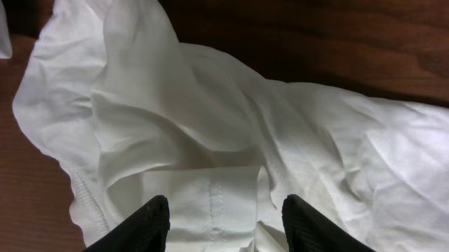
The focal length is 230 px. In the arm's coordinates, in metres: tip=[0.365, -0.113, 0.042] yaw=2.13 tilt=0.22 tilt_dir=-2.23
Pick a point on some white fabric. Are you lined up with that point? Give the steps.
White fabric: pixel (158, 119)
Spot straight below the gripper: (231, 160)
Error right in the image ~ -0.034 m
Error up in the image ~ 0.032 m
Image right, in the arm's axes = (cos(yaw), sin(yaw)) = (cos(2.13), sin(2.13)) = (-0.531, 0.848)
Image up, in the arm's axes = (-sin(yaw), cos(yaw)) = (-0.848, -0.531)
Move = error right * image right + error up * image up = -0.034 * (-0.531, 0.848) + 0.032 * (-0.848, -0.531) = (-0.009, -0.046) m
Target = tip + move = (0.365, -0.113) + (-0.009, -0.046) = (0.356, -0.159) m
Distance to move = sqrt((-0.009)**2 + (-0.046)**2) = 0.047 m
Lined up (within 0.02 m)? 0.047 >= 0.02, so no
